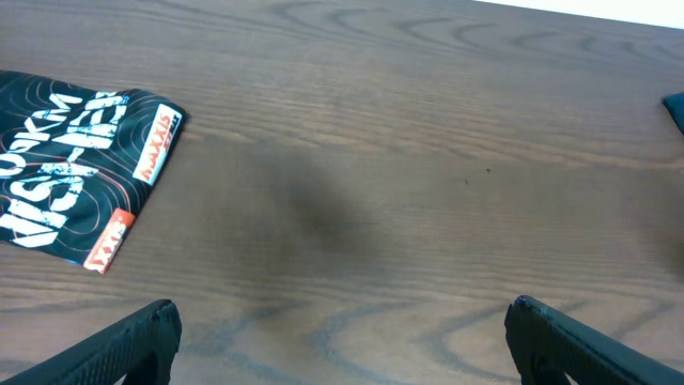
Operator: Sideways, where's the black fabric at (79, 164) compared to the fingertips? Measure in inches.
Robot: Left: 10 inches
Operator: what's the forward distance to the black fabric at (79, 164) from the fingertips along the gripper's pointing direction
Measure in inches.
Robot: 9 inches
